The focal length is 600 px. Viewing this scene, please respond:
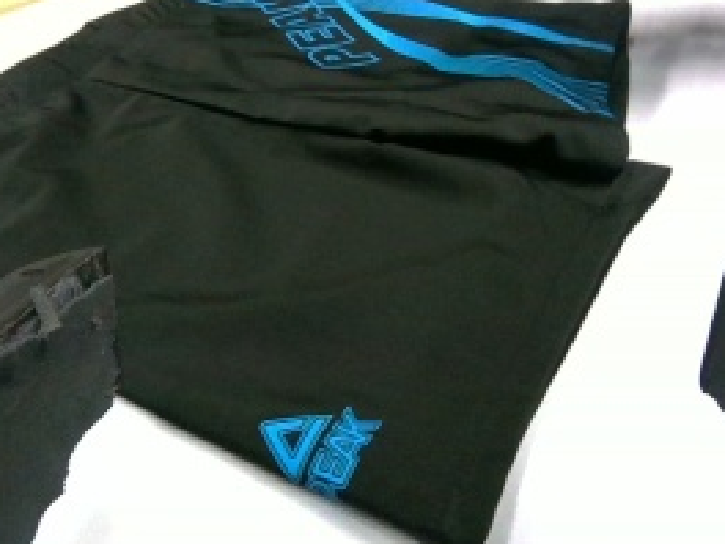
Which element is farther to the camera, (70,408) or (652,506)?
(652,506)

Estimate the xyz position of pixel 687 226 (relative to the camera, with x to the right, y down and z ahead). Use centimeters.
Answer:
(13.8, -1.9, 25.4)

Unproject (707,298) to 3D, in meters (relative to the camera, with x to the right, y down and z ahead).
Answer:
(0.129, 0.010, 0.225)

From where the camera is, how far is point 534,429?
0.601 feet

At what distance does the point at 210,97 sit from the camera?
311 millimetres

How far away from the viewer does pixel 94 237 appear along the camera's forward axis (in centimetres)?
23.6

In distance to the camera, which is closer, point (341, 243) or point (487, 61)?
point (341, 243)

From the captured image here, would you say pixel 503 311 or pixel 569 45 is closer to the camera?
pixel 503 311

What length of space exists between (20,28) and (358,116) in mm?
278

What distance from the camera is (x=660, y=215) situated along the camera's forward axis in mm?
259

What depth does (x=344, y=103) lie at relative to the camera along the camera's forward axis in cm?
29.0

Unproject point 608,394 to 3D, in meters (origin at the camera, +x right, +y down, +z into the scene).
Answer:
(0.079, 0.039, 0.194)

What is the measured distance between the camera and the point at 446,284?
8.72 inches

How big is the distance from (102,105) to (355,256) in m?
0.175

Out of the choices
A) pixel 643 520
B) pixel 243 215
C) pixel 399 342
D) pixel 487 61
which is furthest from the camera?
pixel 487 61

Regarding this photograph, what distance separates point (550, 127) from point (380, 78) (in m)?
0.110

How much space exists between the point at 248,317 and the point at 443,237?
8.4 centimetres

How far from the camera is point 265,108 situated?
30.0 cm

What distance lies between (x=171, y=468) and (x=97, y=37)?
0.304 metres

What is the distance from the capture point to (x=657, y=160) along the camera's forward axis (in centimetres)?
29.0

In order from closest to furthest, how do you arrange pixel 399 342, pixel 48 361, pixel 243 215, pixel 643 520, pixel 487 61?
pixel 48 361, pixel 643 520, pixel 399 342, pixel 243 215, pixel 487 61

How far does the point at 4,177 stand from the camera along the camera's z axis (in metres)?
0.264
